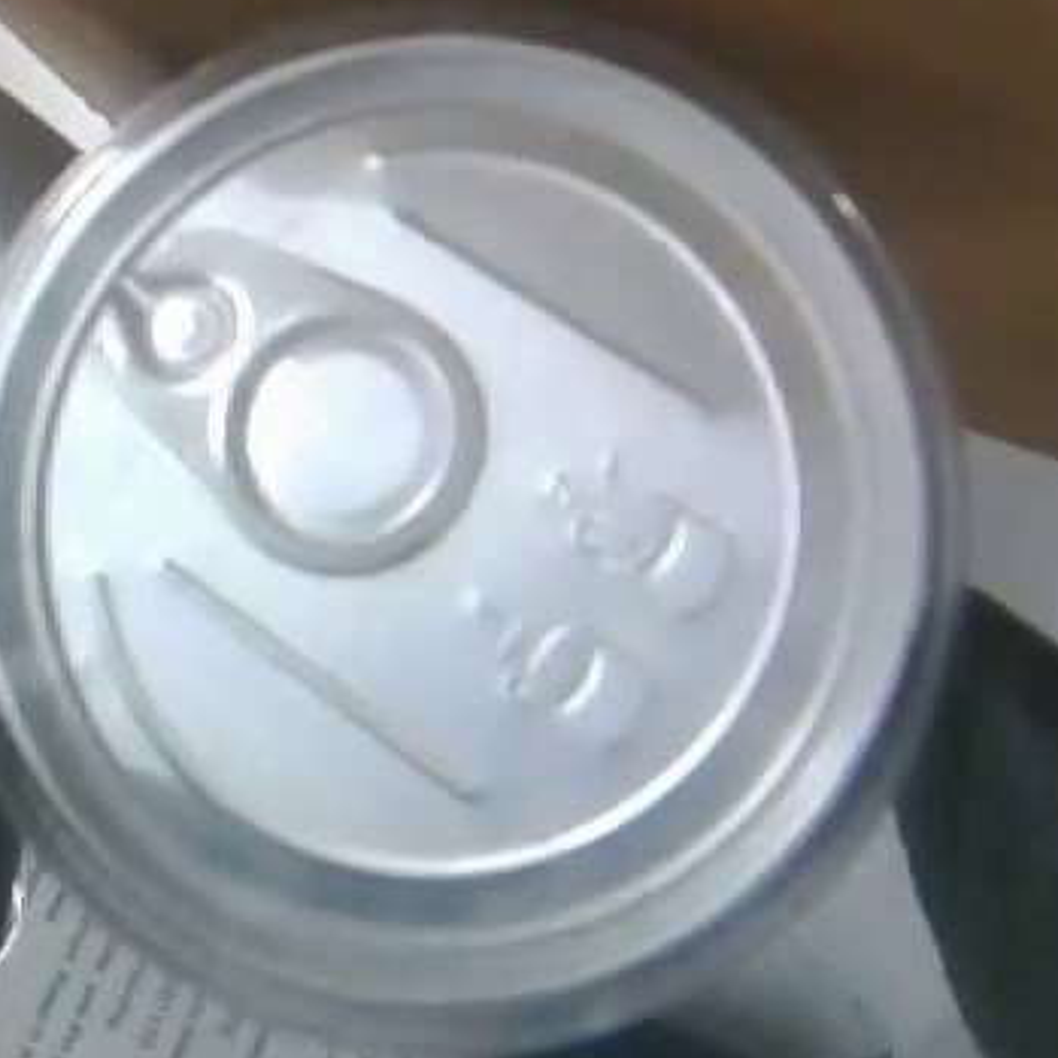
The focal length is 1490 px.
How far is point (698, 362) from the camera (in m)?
0.102
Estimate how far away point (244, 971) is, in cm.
9.7
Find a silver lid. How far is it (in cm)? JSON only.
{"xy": [447, 516], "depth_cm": 10.1}
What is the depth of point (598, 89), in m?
0.104
